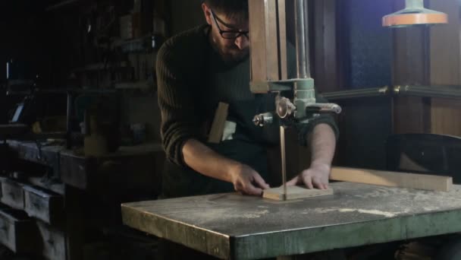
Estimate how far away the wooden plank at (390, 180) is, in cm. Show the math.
Endpoints: (330, 173), (452, 184)
Real size ≈ 35.7 cm
Size in the image = √((452 − 330)² + (184 − 173)²) = 122 px
Focal length ≈ 670 px
Depth = focal length × real size ÷ size in the image = 670 × 35.7 ÷ 122 = 196.1 cm
